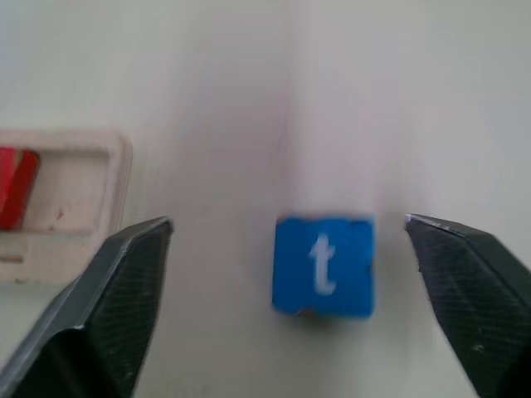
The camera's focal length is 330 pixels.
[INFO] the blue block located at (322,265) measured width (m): 0.029
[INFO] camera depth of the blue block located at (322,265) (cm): 9.8
